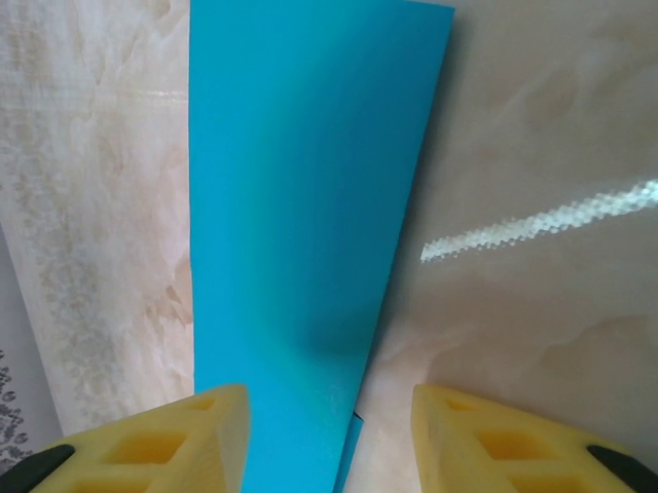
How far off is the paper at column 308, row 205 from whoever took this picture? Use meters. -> 0.105 meters.
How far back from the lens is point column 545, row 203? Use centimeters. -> 7.0 centimeters.
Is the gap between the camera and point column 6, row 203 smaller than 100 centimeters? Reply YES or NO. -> YES.
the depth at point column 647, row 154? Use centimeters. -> 5.9 centimeters.
